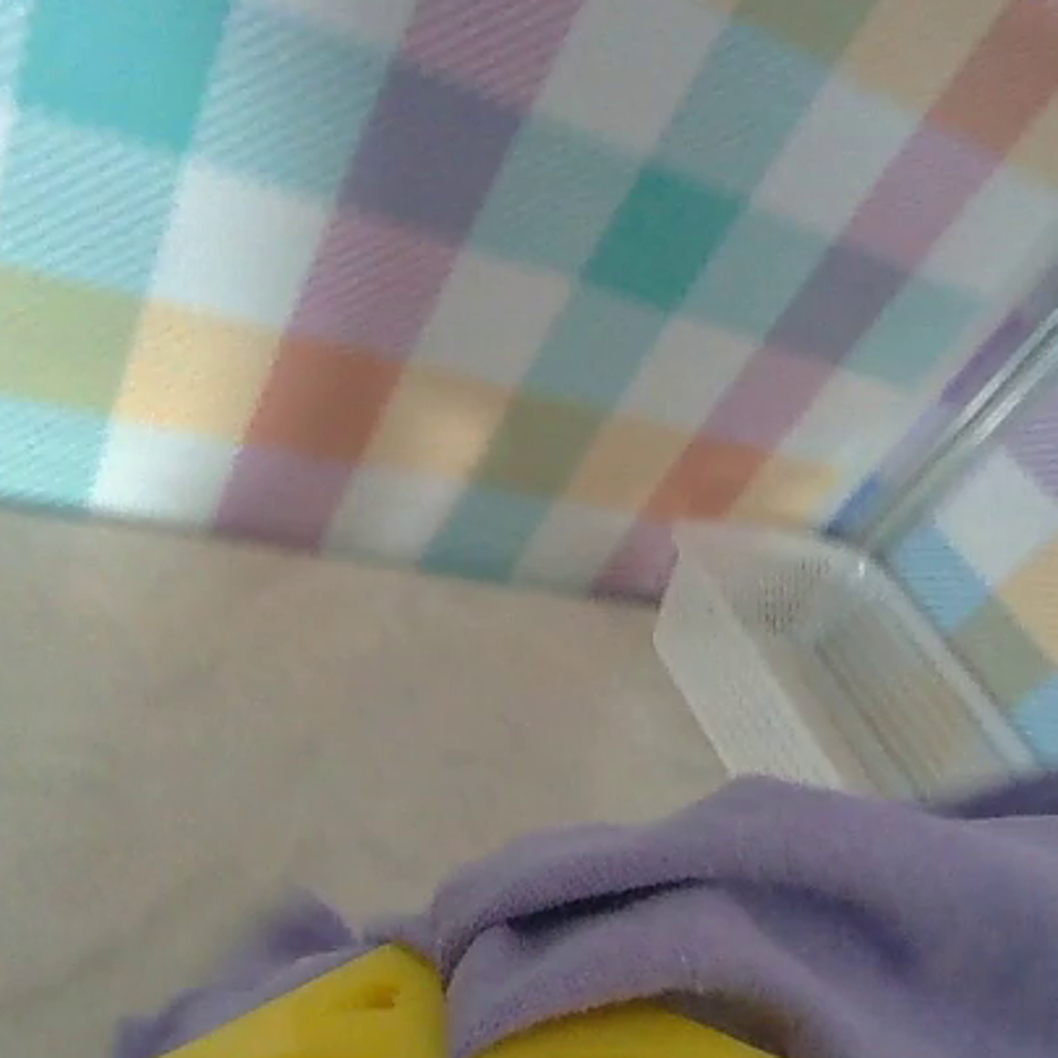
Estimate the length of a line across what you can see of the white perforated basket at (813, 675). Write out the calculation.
Actual size ≈ 27.1 cm
Edges: (657, 638), (973, 682)
Apparent size = √((973 - 657)² + (682 - 638)²) = 319 px
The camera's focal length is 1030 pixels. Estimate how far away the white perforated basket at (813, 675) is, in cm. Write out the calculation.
Distance = focal length · actual size / apparent size = 1030 · 27.1 / 319 = 87.5 cm
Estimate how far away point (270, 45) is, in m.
0.518
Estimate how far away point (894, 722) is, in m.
0.899
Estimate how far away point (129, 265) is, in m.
0.581
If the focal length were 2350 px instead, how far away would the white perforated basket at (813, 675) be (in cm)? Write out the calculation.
Distance = focal length · actual size / apparent size = 2350 · 27.1 / 319 = 199.6 cm
